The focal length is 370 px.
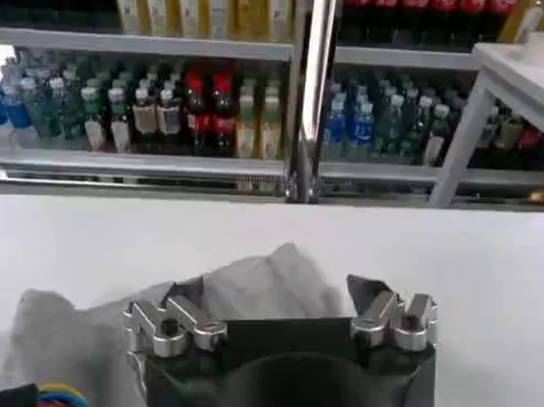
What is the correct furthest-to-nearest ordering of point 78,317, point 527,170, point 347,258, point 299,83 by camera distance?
point 527,170, point 299,83, point 347,258, point 78,317

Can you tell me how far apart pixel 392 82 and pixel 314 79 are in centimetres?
39.5

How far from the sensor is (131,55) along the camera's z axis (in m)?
1.156

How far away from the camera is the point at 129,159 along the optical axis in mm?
1067

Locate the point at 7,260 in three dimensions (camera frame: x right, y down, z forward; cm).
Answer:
(-16.5, 3.6, 22.5)

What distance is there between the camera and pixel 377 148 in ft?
3.578

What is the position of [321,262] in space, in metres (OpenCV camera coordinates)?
(0.033, 0.039, 0.241)

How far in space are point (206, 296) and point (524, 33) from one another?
1095 mm

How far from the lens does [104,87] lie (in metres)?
1.040

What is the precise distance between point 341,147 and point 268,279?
35.62 inches

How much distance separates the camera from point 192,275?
0.739 feet

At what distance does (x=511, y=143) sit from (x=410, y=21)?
477 mm

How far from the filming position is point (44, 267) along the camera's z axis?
223 mm

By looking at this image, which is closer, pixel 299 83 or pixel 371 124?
pixel 299 83

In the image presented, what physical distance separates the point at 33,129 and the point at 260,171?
66.6 centimetres

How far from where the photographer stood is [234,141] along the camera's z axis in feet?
3.550

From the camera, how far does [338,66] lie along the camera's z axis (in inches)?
45.42

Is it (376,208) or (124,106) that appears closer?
(376,208)

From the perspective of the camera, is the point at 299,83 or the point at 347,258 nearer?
the point at 347,258

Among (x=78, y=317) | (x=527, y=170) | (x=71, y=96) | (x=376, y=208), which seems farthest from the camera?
(x=527, y=170)

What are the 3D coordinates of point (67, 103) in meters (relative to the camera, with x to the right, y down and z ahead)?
(-0.565, -0.276, 1.004)

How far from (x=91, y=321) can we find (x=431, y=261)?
0.214m

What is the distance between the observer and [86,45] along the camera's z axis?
2.956 ft
